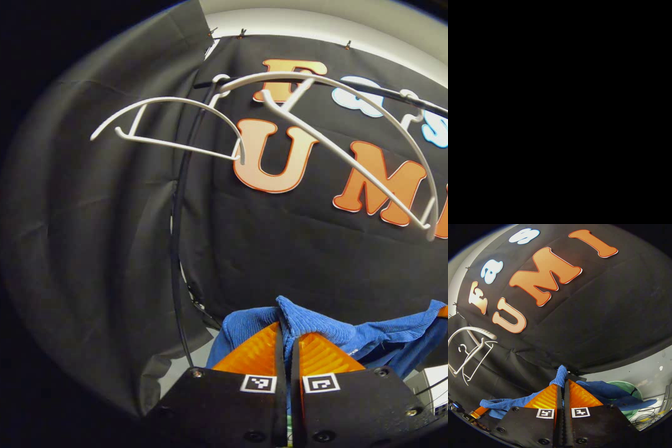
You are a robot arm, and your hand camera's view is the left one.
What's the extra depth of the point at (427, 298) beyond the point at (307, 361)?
about 0.433m
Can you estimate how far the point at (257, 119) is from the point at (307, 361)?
about 0.790m
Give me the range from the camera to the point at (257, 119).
about 0.656m
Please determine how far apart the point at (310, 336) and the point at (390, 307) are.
about 0.963m
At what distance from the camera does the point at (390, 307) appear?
about 0.622m
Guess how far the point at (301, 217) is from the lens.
about 0.700m
